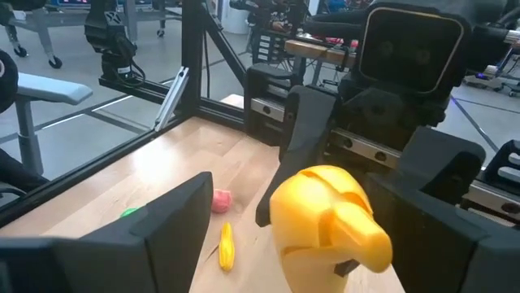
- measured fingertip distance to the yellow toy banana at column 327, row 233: 41 mm
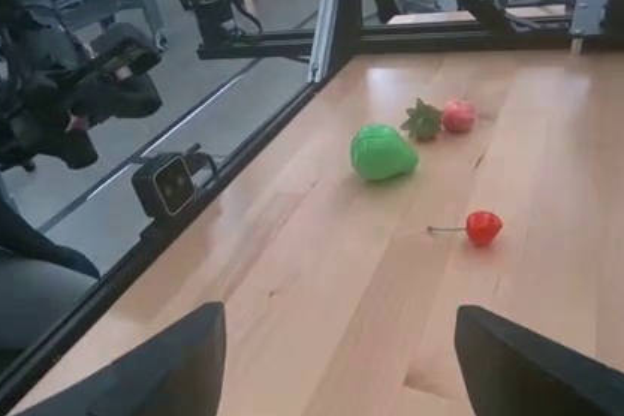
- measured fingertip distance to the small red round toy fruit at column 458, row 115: 433 mm
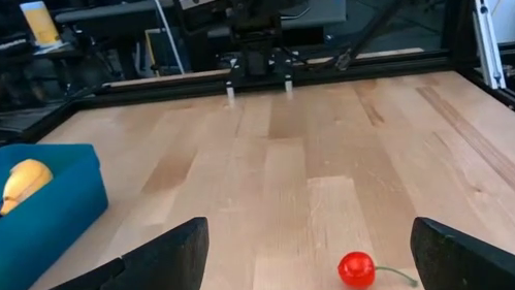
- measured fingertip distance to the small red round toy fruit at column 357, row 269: 133 mm
